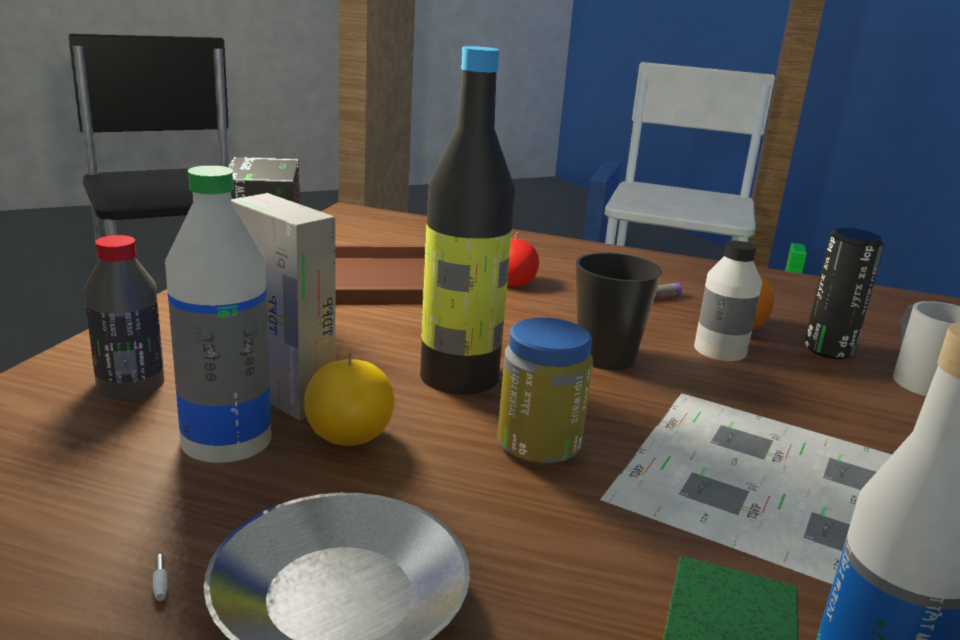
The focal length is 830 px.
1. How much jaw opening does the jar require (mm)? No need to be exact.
66
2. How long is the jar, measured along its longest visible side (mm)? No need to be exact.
117
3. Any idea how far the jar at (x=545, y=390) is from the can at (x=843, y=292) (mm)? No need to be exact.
411
